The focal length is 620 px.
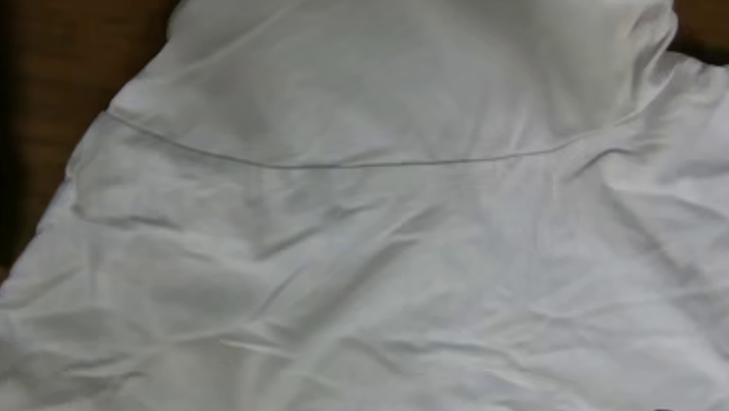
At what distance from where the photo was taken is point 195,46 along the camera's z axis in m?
0.230

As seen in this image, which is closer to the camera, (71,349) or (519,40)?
(71,349)

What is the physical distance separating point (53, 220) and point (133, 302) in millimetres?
42

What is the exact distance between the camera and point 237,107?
0.766 ft

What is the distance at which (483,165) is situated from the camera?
251 mm

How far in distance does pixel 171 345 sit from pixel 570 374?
16.7 cm

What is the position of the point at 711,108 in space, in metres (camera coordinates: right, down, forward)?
(0.146, -0.041, 0.264)

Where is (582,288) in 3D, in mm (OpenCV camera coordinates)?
(92, 35, 261)

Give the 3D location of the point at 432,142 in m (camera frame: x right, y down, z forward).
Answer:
(0.027, -0.025, 0.247)

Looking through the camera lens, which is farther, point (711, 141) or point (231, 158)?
point (711, 141)

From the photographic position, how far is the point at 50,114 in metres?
0.223

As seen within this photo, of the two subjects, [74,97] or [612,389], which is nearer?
[74,97]

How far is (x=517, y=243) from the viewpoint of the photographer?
10.04 inches

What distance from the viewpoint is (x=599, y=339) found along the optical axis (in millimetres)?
265

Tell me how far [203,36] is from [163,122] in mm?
35

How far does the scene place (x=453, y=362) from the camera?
0.255m

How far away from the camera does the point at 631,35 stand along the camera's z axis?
0.252m

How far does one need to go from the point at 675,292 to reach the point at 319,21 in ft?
0.621

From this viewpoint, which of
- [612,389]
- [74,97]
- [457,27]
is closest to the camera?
[74,97]

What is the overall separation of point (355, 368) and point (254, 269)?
57 mm

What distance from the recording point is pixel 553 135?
25.5 centimetres

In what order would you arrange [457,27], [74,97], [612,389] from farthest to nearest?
[612,389] → [457,27] → [74,97]

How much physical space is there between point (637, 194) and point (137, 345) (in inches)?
8.36
